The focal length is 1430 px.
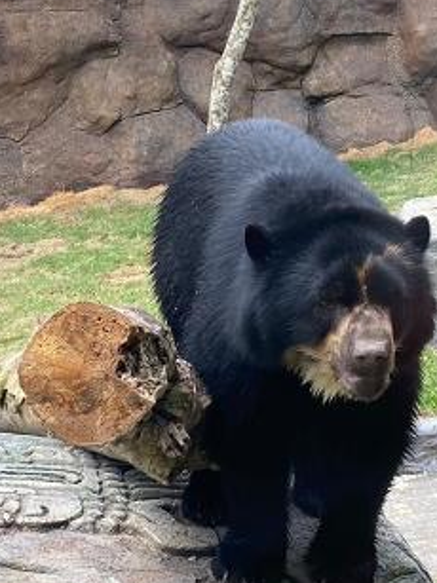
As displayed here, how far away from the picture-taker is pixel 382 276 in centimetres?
329

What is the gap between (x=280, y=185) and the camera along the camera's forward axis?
3.84m

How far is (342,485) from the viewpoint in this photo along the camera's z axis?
3667 millimetres

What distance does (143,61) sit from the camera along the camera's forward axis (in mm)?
14167

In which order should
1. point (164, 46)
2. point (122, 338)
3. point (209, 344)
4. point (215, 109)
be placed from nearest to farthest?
point (122, 338), point (209, 344), point (215, 109), point (164, 46)

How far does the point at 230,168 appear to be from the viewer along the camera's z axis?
4.44 m

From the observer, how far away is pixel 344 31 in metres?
14.6

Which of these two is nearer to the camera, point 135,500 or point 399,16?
point 135,500

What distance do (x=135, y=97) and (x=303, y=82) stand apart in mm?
1765

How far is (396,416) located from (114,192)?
10.6 m

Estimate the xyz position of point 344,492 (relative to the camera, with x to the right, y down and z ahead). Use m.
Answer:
(0.33, 0.52, 3.69)

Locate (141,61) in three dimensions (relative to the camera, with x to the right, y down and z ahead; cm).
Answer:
(-76, -224, 1415)

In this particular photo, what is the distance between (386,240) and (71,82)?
433 inches

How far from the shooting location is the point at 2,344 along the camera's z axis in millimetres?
9973

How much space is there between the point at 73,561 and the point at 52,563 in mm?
57

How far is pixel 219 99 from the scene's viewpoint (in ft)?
39.5

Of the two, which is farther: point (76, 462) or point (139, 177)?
point (139, 177)

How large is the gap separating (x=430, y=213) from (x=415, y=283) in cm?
562

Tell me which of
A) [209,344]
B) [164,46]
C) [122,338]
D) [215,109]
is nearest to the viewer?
[122,338]

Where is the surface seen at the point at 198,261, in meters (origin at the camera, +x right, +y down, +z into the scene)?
(-0.06, -0.09, 4.45)

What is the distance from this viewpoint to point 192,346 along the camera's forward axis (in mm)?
3883

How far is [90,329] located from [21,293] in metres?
8.17
